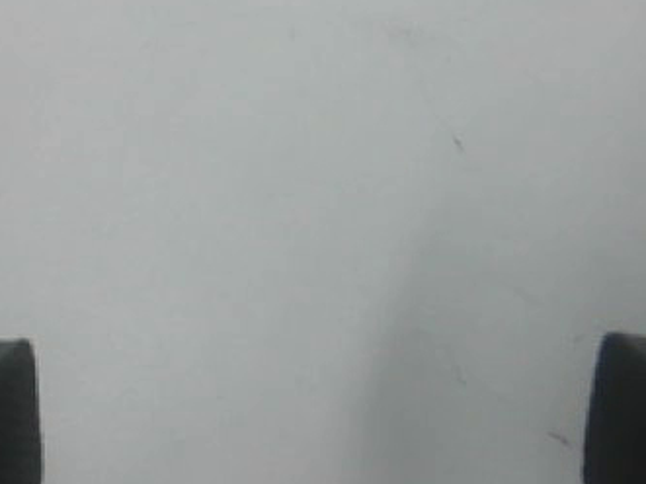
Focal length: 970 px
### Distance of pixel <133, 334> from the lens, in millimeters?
Depth: 274 millimeters.

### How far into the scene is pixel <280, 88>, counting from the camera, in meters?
About 0.278 meters from the camera.

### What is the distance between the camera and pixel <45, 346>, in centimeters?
About 27.6 centimeters.

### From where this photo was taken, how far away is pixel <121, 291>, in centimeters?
Roughly 27.5 centimeters.

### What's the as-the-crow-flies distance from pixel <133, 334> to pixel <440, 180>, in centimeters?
Approximately 9.6 centimeters.

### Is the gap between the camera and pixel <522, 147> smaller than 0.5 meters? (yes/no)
Yes

